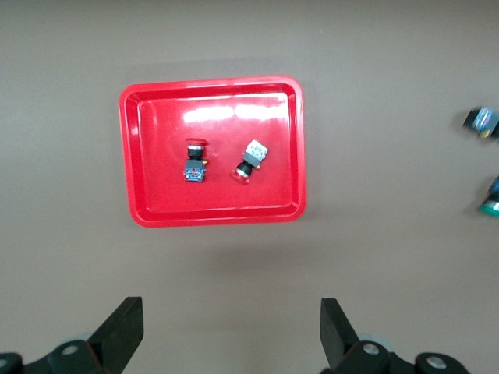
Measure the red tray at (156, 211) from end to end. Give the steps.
Physical size ≈ 33.2 cm
Edges: (124, 155), (304, 147)
Size in pixels = √((304 - 124)² + (155 - 147)²) = 180 px
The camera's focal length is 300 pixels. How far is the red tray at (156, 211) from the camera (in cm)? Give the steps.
Depth = focal length · physical size / size in pixels = 300 · 33.2 / 180 = 55.3 cm
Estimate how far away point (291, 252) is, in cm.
61.1
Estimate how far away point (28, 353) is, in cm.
66.2
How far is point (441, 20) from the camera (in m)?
0.539
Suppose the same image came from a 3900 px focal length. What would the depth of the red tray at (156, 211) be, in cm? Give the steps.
Depth = focal length · physical size / size in pixels = 3900 · 33.2 / 180 = 719.3 cm
